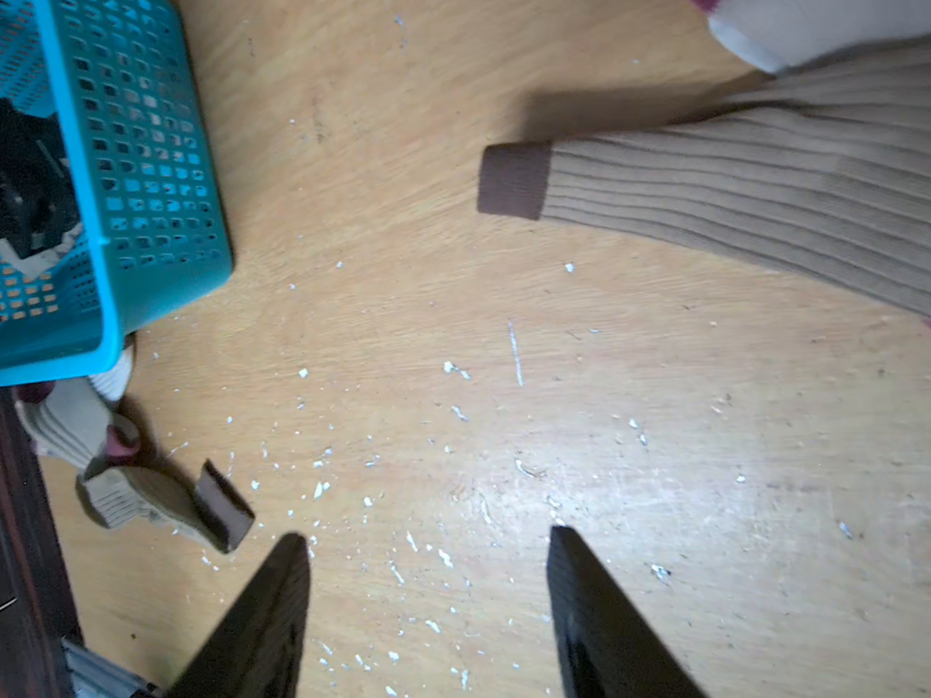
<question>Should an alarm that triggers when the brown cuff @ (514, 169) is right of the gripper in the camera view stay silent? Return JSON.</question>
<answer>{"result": "no"}</answer>
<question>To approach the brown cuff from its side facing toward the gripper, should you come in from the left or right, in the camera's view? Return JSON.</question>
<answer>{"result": "left"}</answer>
